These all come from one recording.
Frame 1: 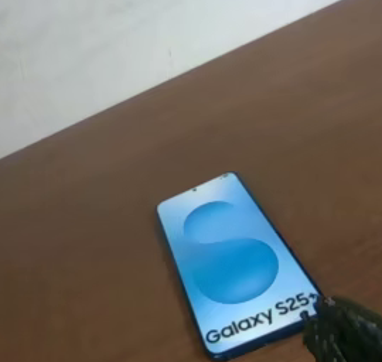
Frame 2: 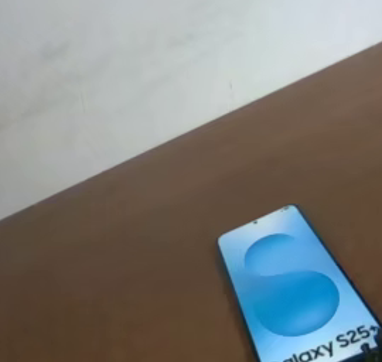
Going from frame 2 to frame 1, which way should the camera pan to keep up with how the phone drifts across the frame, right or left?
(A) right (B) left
(B) left
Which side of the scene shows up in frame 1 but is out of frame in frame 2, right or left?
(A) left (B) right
(B) right
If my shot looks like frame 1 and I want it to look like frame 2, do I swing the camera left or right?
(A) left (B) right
(A) left
